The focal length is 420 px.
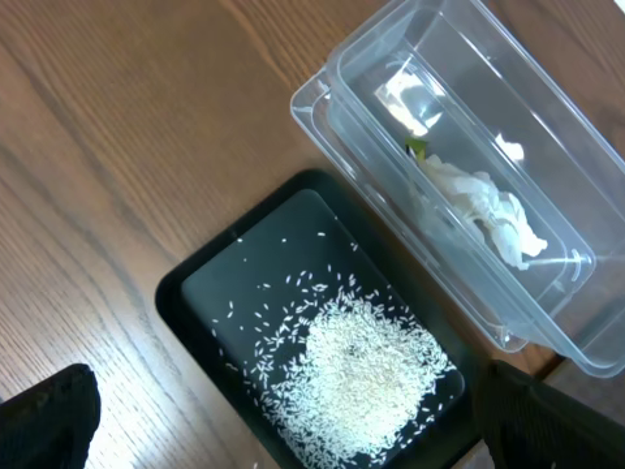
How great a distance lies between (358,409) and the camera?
1.283 ft

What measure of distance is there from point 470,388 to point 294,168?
26.9cm

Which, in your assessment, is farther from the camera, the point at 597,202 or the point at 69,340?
the point at 597,202

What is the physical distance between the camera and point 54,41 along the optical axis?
382mm

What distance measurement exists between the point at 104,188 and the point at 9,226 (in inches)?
3.53

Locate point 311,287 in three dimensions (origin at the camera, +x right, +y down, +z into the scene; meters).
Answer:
(-0.002, 0.049, 0.396)

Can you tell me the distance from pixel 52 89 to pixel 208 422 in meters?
0.340

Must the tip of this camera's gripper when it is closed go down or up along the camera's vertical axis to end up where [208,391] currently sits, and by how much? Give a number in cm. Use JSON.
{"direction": "down", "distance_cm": 10.7}

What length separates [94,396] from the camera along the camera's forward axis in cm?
9.2

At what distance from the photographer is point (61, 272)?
36.3 cm

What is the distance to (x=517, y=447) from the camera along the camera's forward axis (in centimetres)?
8.5

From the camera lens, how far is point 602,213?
1.288ft

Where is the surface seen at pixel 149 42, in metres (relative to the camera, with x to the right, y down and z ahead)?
(-0.158, -0.186, 0.397)

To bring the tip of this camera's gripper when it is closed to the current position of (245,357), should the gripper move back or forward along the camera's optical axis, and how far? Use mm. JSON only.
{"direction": "forward", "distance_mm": 285}

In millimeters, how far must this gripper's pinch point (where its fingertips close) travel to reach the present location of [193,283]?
301

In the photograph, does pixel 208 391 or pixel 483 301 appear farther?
pixel 483 301

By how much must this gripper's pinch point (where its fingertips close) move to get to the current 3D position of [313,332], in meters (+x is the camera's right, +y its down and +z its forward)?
(0.007, 0.057, 0.297)

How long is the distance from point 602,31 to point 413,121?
0.250 m

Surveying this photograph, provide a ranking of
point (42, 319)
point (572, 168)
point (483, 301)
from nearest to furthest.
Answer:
point (42, 319), point (572, 168), point (483, 301)

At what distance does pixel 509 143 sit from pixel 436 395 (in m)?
0.251

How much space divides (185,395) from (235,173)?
0.679 feet

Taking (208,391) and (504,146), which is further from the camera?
(504,146)

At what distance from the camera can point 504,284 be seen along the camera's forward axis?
32.9cm

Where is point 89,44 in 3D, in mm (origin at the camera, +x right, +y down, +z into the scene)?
(-213, -181, 387)

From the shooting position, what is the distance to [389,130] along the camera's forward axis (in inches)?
16.61

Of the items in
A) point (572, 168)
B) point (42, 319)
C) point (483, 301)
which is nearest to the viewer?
point (42, 319)

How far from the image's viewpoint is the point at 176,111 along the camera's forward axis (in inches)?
15.52
